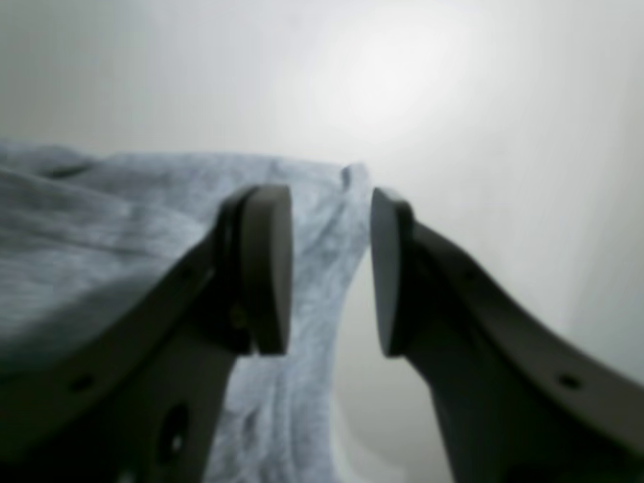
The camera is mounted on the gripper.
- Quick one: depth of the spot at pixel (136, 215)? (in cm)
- 15.0 centimeters
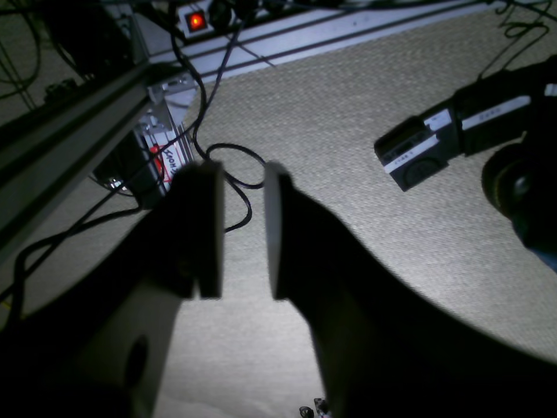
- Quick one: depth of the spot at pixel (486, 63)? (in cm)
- 61.9 centimeters
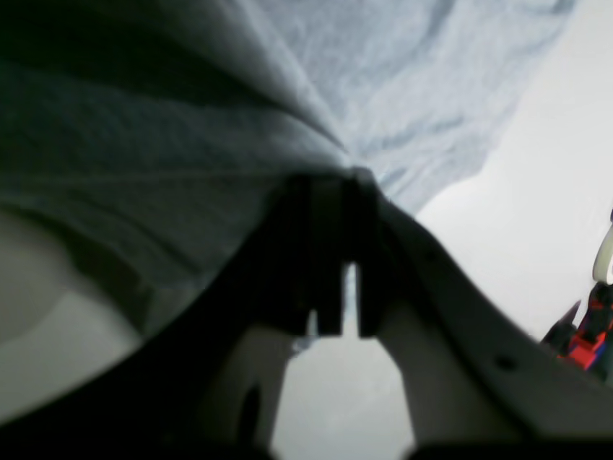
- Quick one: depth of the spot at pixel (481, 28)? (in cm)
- 23.4 centimeters
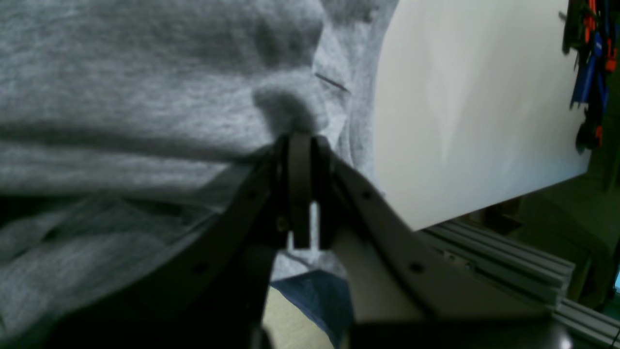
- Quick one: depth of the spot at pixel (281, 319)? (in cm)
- 120.1 centimeters
